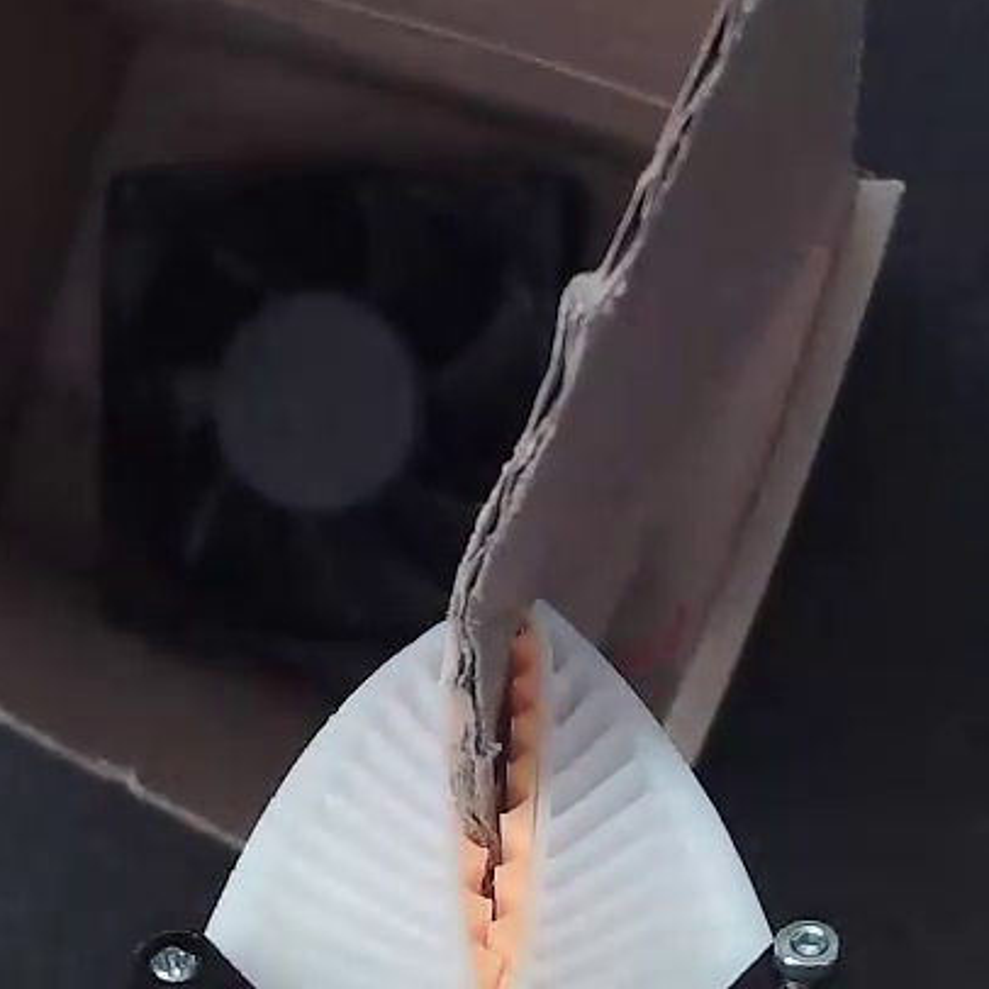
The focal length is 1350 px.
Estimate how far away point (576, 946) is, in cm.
10.4
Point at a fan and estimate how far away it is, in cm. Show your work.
Location: (325, 337)
Edge pixels: (343, 164), (343, 685)
Size in pixels = 685 - 164 = 521 px
Physical size ≈ 10.4 cm
Distance from the camera = focal length · physical size / size in pixels = 1350 · 10.4 / 521 = 26.9 cm
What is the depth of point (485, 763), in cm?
12.0
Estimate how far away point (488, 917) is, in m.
0.109
